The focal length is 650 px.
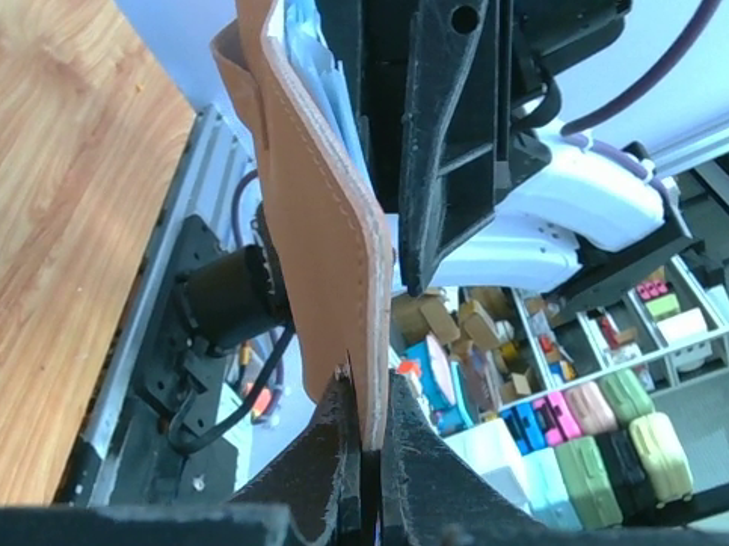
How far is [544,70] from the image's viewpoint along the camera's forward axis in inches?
12.46

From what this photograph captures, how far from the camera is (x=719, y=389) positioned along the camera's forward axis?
4280 mm

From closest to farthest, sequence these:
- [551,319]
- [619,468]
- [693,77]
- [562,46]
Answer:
[562,46] < [693,77] < [619,468] < [551,319]

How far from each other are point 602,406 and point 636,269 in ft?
12.639

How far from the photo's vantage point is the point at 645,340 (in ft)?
14.248

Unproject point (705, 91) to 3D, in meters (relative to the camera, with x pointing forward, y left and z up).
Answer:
(0.718, -0.376, 0.200)

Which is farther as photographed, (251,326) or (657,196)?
(657,196)

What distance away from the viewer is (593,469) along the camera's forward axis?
3881 mm

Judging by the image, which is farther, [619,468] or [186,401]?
[619,468]

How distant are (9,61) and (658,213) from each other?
45.7cm

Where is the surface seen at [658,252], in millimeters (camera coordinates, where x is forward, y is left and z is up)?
(505, -230, 16)

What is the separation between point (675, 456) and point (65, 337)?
13.204 ft

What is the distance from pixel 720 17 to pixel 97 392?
683mm

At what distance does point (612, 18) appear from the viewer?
0.286 m

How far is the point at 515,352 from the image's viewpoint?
4632 mm

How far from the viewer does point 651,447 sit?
148.14 inches

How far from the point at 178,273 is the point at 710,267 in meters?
4.870

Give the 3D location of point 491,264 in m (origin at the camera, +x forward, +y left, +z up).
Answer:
(0.490, -0.095, 0.006)

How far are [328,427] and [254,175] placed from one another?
2.036 ft

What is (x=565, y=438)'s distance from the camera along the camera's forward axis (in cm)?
408.3

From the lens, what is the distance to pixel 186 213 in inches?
21.67

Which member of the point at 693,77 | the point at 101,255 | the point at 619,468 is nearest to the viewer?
the point at 101,255
